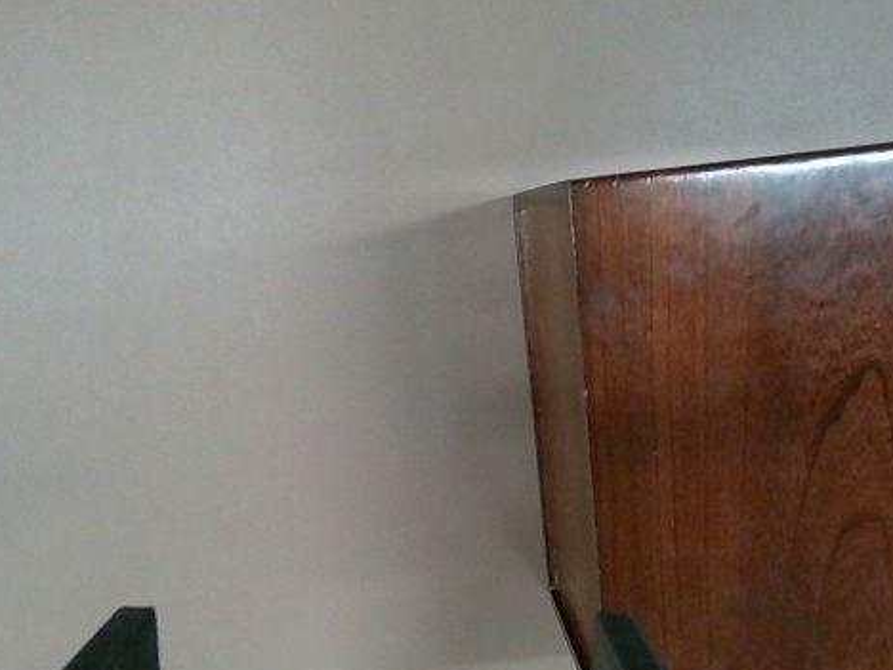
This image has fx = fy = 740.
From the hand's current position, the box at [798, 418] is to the right.
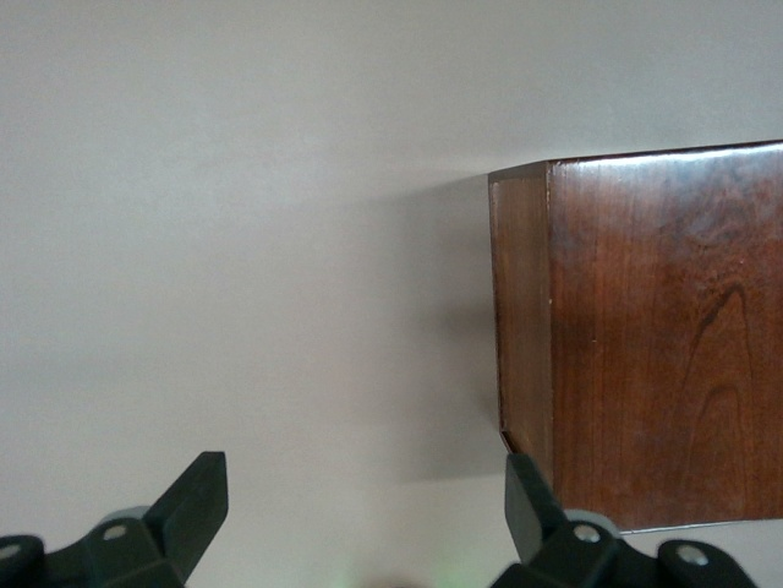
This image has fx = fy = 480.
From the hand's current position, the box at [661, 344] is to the right.
